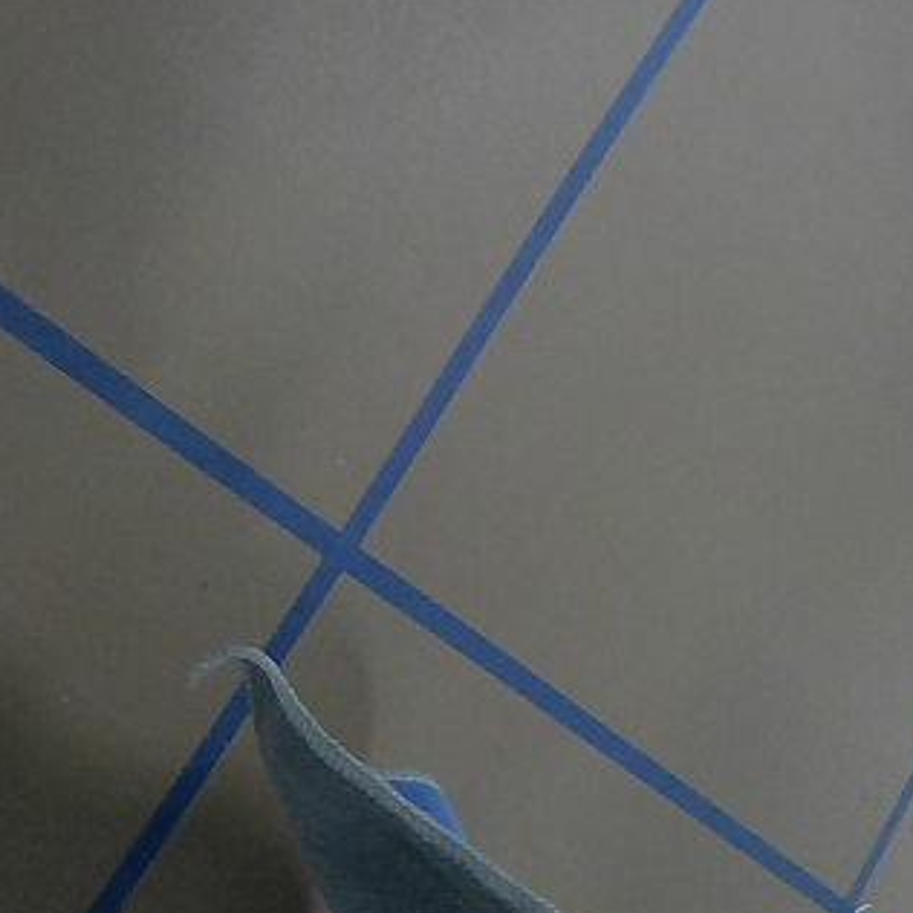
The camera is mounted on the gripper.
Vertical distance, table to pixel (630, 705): 0.0 centimeters
